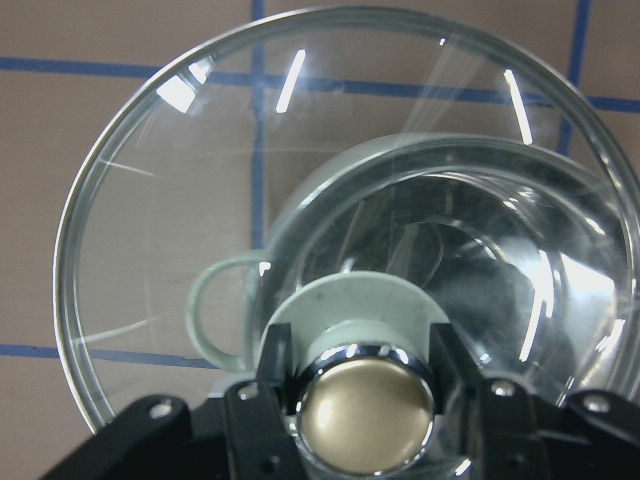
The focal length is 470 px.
How far off is the knob at (365, 409) from whoever took this picture? Roughly is fine. Answer in a sentence.
The knob at (365, 409) appears at a camera distance of 131 millimeters.
Out of pixel (497, 460) and pixel (118, 267), which one is the farther away? Answer in a sentence.
Seen from the camera, of pixel (497, 460) and pixel (118, 267) the further one is pixel (118, 267).
How far does pixel (441, 390) sit from pixel (2, 236)? Roughly is fine. Answer in a sentence.
As the crow flies, pixel (2, 236) to pixel (441, 390) is 383 millimeters.
Less than 200 millimeters between the lens and pixel (2, 236)? Return a boolean.
false
